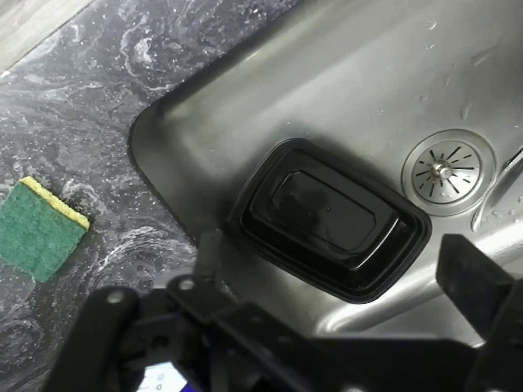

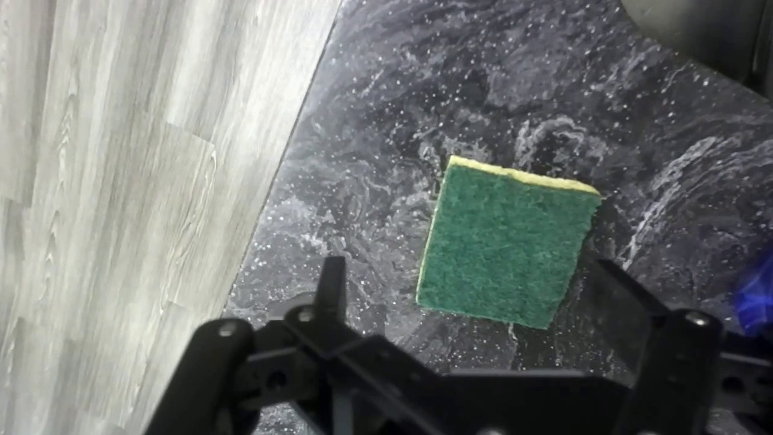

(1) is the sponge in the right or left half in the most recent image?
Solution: right
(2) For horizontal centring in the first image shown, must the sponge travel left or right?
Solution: right
